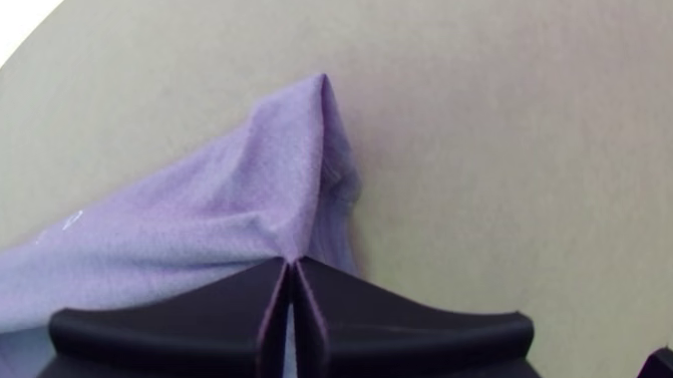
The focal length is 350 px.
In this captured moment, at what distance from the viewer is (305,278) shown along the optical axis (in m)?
0.077

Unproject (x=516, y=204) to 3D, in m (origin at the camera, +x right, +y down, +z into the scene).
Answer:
(0.091, 0.008, 0.157)

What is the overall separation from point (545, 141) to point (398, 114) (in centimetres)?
7.9

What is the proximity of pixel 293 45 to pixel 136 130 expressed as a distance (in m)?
0.111

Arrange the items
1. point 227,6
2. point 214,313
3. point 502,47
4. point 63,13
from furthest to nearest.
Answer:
point 63,13
point 227,6
point 502,47
point 214,313

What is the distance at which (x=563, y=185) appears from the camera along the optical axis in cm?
15.2

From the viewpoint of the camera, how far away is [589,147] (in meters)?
0.149

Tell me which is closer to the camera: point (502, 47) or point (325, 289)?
point (325, 289)

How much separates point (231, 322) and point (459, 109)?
147 mm

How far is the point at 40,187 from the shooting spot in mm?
207

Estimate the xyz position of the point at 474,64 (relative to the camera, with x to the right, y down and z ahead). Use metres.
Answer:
(0.071, -0.061, 0.157)

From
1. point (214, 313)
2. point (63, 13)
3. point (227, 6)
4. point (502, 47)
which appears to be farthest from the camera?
point (63, 13)

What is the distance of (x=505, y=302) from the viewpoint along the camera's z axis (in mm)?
160

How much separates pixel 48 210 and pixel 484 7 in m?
0.336

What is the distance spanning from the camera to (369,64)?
0.541 ft

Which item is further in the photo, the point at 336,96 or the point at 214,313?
the point at 336,96

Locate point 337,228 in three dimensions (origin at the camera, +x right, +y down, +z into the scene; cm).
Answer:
(0.1, 1.9, 16.7)

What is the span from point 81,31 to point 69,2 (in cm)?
4.7

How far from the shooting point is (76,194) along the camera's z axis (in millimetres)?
199

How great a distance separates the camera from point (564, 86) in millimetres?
149

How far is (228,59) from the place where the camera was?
0.577ft

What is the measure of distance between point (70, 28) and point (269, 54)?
7.46 inches

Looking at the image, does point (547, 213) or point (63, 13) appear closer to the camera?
point (547, 213)
